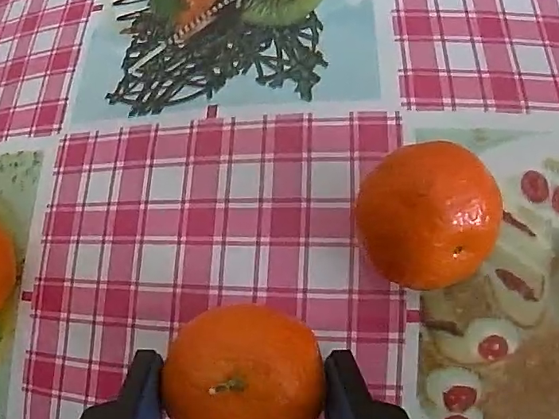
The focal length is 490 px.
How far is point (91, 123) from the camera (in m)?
0.169
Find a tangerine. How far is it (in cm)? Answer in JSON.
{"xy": [242, 375], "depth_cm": 10.0}
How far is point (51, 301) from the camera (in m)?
0.155
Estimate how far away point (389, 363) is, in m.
0.123
